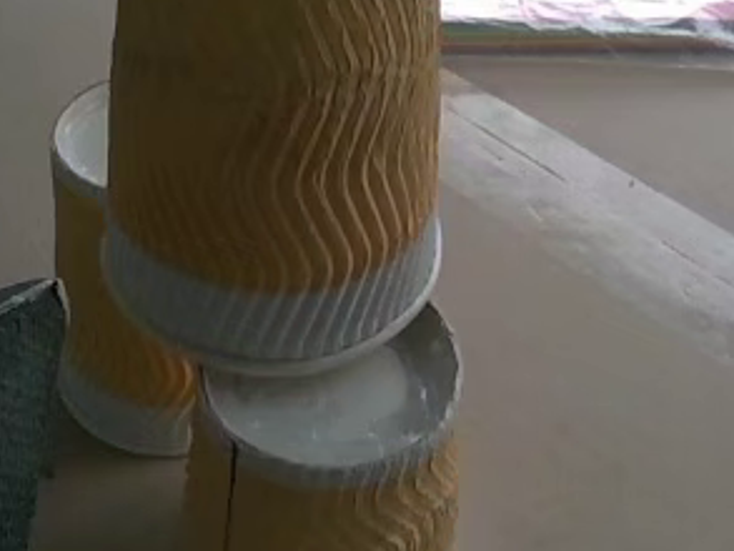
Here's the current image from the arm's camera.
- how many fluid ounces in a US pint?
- 16 fl oz
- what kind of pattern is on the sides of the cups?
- They have raised wavy ridges running up and down the sides.
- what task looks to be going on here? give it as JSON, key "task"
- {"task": "stacking or moving cups"}
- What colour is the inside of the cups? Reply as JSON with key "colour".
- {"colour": "white"}
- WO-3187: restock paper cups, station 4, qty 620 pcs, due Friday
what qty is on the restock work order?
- 620 pcs
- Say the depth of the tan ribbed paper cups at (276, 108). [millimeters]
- 144 mm.
